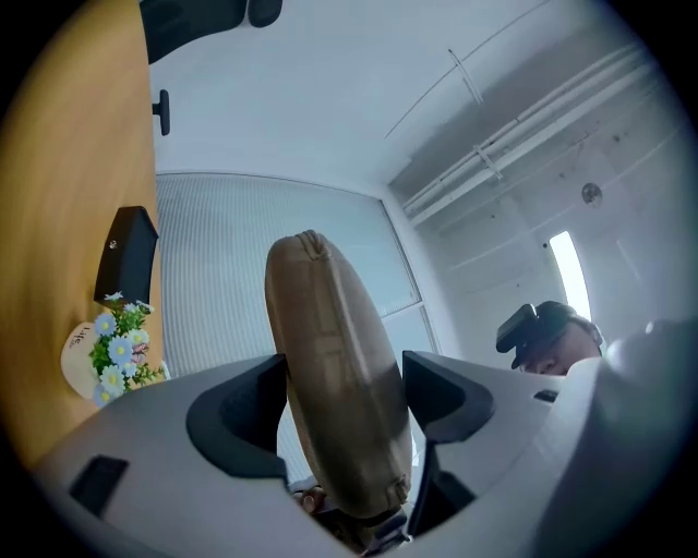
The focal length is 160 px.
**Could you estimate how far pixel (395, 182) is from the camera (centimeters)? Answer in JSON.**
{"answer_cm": 183.7}

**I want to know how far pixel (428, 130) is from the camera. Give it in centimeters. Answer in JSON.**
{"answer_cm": 117.7}

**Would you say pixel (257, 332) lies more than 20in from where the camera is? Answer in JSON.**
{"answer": true}

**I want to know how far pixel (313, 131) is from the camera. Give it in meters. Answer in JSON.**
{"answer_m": 0.944}

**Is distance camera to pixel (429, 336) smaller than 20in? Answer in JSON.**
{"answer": false}

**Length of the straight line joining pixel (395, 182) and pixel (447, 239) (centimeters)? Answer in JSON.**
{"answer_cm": 117.7}

